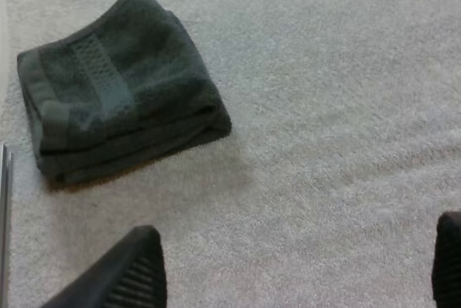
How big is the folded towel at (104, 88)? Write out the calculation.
Physical size: about 15.1 cm
Edge pixels: (27, 115), (200, 56)
Apparent size = sqrt((200 - 27)^2 + (115 - 56)^2) = 183 px
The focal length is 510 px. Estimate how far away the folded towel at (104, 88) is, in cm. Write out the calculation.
Depth = focal length * physical size / apparent size = 510 * 15.1 / 183 = 42.1 cm
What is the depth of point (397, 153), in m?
0.409
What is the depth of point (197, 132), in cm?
41.6
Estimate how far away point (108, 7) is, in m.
0.535
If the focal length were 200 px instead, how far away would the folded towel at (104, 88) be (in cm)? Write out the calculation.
Depth = focal length * physical size / apparent size = 200 * 15.1 / 183 = 16.5 cm
